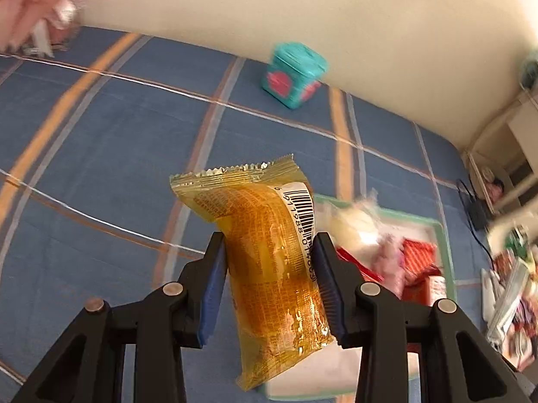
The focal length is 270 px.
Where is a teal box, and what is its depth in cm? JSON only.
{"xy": [294, 73], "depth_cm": 39.3}
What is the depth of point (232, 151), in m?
0.351
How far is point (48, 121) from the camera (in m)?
0.279
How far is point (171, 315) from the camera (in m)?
0.065
